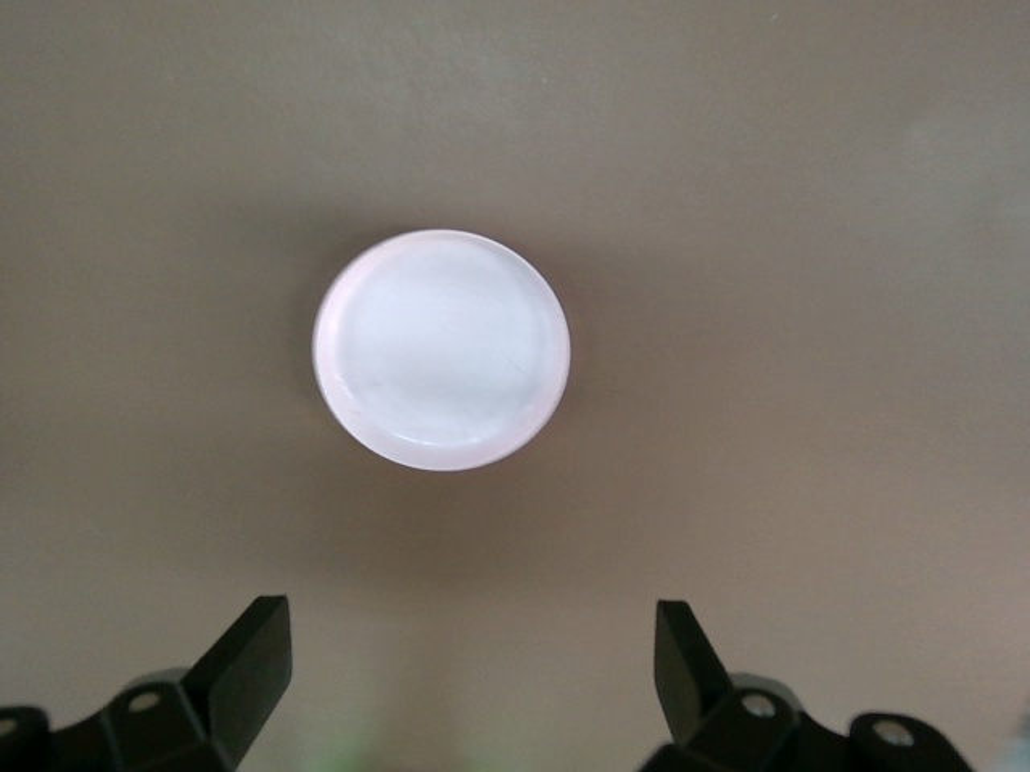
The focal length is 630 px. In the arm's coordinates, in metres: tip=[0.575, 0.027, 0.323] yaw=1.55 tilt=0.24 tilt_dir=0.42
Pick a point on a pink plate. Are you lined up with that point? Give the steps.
Pink plate: at (441, 351)
Going straight down, the gripper lands at: (453, 329)
Gap right in the picture ≈ -0.010 m
Gap up in the picture ≈ -0.017 m
Picture right, in the arm's axes = (cos(yaw), sin(yaw)) = (cos(1.55), sin(1.55)) = (0.021, 1.000)
Picture up, in the arm's axes = (-sin(yaw), cos(yaw)) = (-1.000, 0.021)
Move = gap right * picture right + gap up * picture up = -0.010 * (0.021, 1.000) + (-0.017) * (-1.000, 0.021) = (0.017, -0.010) m
New position = tip + move = (0.575, 0.027) + (0.017, -0.010) = (0.592, 0.017) m
Distance to move = sqrt(0.017^2 + (-0.010)^2) = 0.01972 m
Lined up (within 0.02 m)? 0.01972 < 0.02, so yes
